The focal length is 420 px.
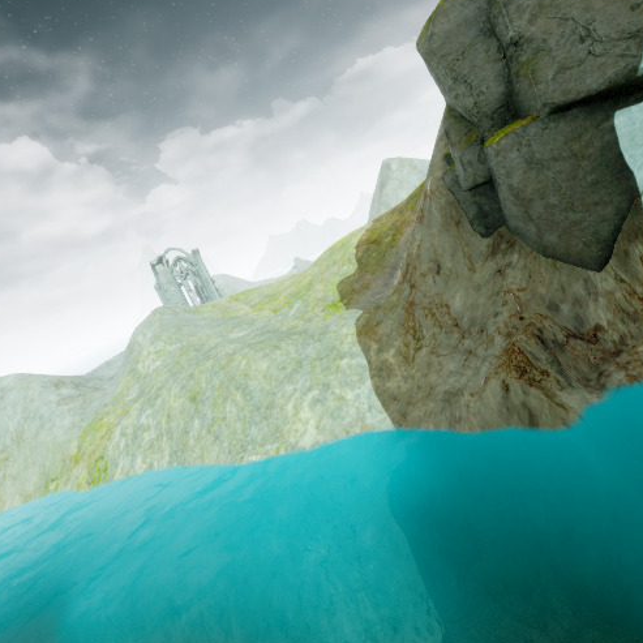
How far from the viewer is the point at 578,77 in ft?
39.5

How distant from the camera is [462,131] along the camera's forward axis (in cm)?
1478

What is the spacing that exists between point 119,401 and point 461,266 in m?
24.8

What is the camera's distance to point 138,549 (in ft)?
66.4

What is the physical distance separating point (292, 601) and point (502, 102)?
18.1 meters

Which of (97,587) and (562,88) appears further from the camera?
(97,587)

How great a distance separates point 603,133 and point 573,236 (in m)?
3.18

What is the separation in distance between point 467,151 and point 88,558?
86.5 feet

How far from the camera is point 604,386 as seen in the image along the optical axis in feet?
43.1

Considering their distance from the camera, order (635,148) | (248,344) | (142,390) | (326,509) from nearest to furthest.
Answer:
(635,148) < (326,509) < (248,344) < (142,390)

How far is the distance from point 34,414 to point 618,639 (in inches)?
1393

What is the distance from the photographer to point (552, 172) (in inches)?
505

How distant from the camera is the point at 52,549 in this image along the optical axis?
24348 millimetres

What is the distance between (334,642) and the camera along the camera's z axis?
542 inches

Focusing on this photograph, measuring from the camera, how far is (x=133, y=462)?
24464mm

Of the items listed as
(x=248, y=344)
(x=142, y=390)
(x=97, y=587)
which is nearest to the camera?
(x=97, y=587)

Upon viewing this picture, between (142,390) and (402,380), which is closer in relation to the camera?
(402,380)

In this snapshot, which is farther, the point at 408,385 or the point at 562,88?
the point at 408,385

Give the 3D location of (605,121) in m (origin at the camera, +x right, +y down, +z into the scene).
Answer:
(8.67, -6.15, 12.86)

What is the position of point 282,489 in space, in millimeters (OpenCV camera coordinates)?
(-1636, 6717, 17297)

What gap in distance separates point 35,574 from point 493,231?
30196 mm

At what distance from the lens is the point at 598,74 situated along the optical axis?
11.9m

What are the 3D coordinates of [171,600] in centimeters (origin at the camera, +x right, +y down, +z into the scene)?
(-622, 1139, 1768)
